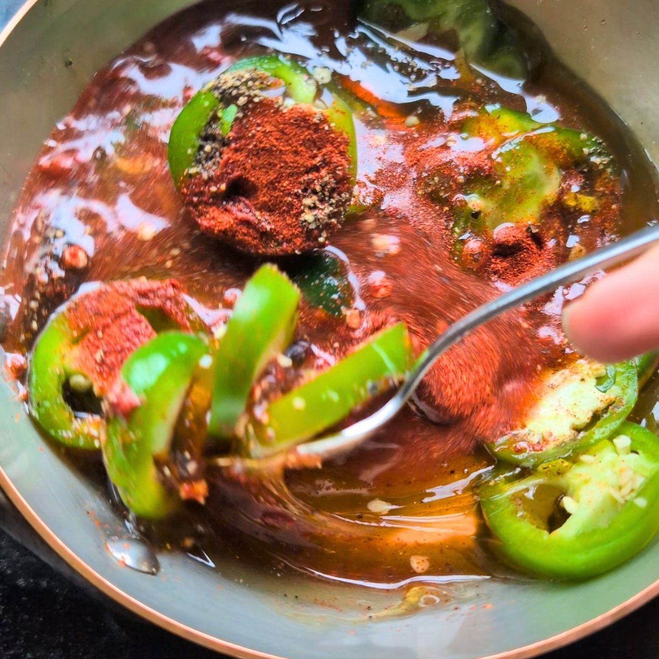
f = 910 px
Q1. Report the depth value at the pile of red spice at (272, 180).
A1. 0.140 metres.

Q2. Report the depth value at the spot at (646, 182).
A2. 0.159 metres.

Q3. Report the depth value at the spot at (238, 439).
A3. 0.134 metres.

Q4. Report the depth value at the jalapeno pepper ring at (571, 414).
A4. 0.145 metres.

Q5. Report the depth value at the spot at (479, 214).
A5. 0.150 metres.

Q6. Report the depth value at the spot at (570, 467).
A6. 0.145 metres.

